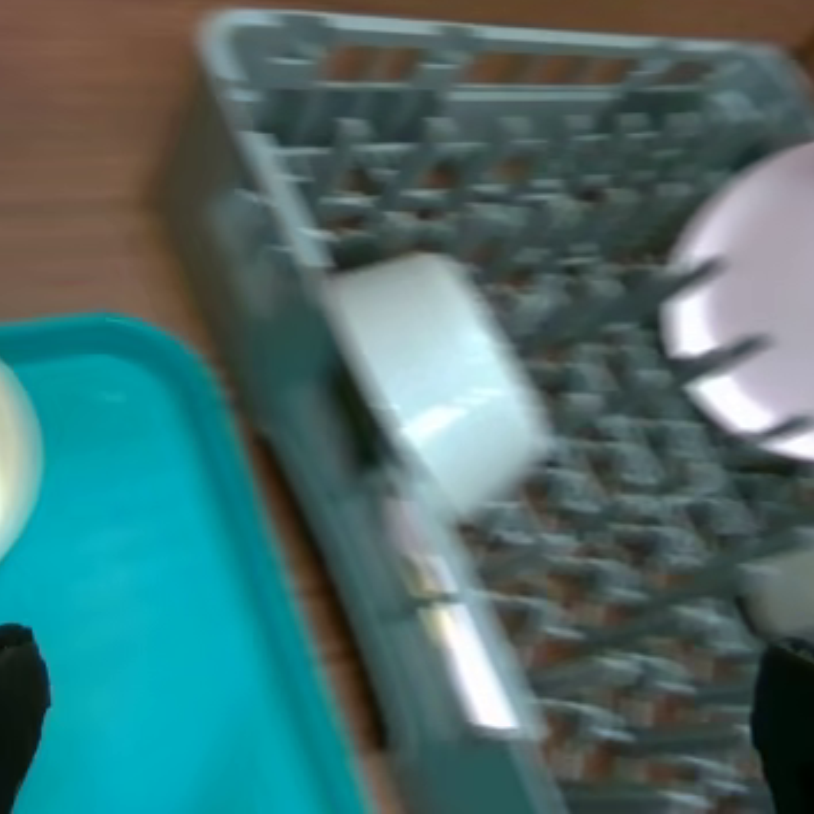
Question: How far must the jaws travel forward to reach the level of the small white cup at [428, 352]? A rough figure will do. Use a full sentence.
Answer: The approach-axis offset between the TCP and the small white cup at [428, 352] is 0.18 metres.

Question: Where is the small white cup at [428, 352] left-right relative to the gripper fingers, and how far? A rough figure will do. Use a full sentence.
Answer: The lateral move that lines the hand up with the small white cup at [428, 352] is 0.01 metres to the right.

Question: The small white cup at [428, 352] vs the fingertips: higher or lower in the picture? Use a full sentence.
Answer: The small white cup at [428, 352] is higher in the picture.

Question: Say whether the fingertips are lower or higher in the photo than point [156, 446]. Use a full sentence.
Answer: The fingertips are lower in the photo.

